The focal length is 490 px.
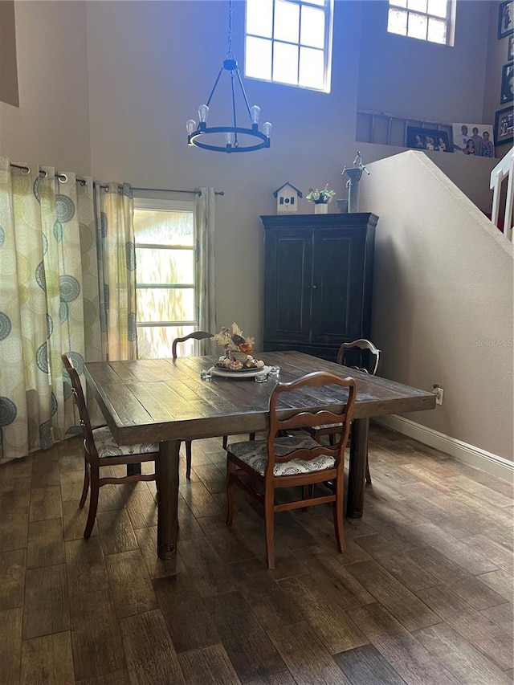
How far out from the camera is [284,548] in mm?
2467

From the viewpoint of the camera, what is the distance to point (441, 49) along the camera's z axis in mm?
5727

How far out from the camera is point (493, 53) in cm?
579

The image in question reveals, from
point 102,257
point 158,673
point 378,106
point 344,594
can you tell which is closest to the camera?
point 158,673

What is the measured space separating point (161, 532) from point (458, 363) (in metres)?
2.58

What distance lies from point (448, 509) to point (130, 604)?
1896mm

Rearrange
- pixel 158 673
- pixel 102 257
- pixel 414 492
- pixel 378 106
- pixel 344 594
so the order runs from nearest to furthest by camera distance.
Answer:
pixel 158 673
pixel 344 594
pixel 414 492
pixel 102 257
pixel 378 106

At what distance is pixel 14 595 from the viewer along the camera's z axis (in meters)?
2.07

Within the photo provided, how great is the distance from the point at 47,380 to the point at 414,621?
3000 millimetres

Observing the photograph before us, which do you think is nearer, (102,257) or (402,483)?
(402,483)

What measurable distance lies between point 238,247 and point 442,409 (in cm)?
239

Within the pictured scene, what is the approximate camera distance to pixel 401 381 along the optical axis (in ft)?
14.3

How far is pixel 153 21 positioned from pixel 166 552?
430 centimetres

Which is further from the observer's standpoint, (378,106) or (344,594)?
(378,106)

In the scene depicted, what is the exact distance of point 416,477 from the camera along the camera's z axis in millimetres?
3381

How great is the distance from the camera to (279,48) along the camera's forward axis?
4.84 m

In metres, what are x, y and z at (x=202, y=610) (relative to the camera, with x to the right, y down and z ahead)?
(-0.22, 1.10, 1.99)

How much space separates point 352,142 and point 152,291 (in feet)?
8.58

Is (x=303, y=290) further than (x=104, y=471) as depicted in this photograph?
Yes

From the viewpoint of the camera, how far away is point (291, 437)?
9.04ft

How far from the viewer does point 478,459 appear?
3.57m

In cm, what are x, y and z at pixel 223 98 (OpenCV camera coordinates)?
(-31, -230, 460)

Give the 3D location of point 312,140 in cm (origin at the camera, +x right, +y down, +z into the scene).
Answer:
(56, -206, 495)
